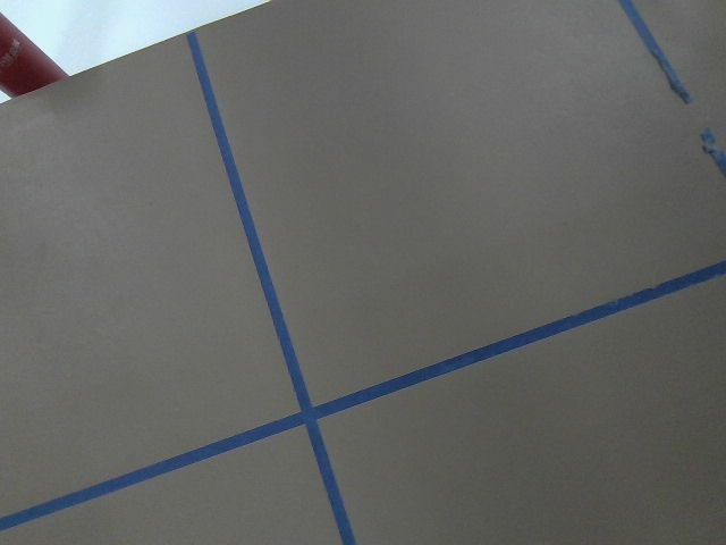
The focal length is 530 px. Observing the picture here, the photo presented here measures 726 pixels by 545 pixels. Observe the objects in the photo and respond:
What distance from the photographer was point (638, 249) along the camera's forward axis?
43.5cm

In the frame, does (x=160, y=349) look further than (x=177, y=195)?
No

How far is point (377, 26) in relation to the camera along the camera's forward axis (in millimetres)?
511

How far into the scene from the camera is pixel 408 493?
41.1cm

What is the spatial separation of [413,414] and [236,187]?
257 millimetres

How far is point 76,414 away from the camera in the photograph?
45.4 cm

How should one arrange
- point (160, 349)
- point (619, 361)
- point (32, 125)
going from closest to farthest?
1. point (619, 361)
2. point (160, 349)
3. point (32, 125)

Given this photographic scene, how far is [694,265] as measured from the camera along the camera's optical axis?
0.43m

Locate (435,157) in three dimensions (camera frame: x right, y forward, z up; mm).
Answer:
(64, 474, 106)

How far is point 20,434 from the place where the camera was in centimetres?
45.6

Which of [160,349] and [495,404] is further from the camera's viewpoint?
[160,349]

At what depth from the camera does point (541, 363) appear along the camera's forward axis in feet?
1.39

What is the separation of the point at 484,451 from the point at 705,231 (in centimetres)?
25.5

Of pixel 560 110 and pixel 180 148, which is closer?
pixel 560 110

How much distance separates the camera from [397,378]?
0.43 metres

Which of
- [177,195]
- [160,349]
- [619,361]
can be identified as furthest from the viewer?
[177,195]

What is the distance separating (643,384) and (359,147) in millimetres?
309

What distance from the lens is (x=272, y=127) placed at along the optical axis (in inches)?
19.59

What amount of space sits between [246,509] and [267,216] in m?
0.25

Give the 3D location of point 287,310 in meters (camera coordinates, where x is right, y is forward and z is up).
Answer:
(-0.066, 0.456, -0.030)

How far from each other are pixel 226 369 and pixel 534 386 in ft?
0.83

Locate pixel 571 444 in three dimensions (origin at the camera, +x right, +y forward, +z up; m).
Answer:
(0.160, 0.406, -0.130)

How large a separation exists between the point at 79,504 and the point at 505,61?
1.761 ft
